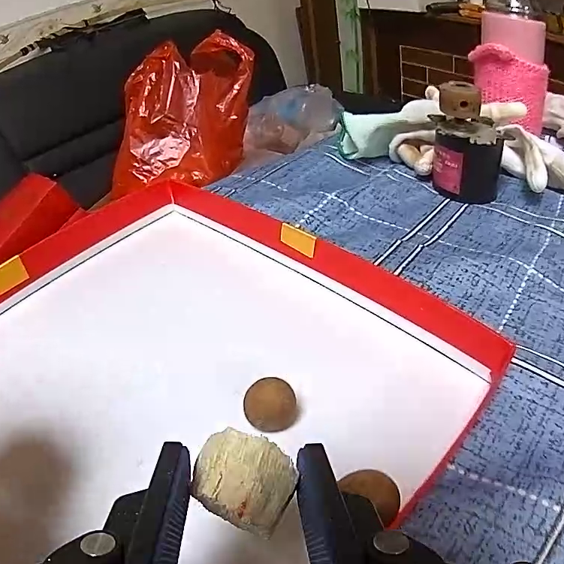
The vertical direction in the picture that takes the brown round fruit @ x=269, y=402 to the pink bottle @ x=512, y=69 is up.
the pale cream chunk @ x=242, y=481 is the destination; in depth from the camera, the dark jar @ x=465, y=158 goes closer
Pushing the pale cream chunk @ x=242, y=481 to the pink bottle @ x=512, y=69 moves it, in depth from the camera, farther
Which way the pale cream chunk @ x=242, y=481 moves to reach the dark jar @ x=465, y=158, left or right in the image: right.
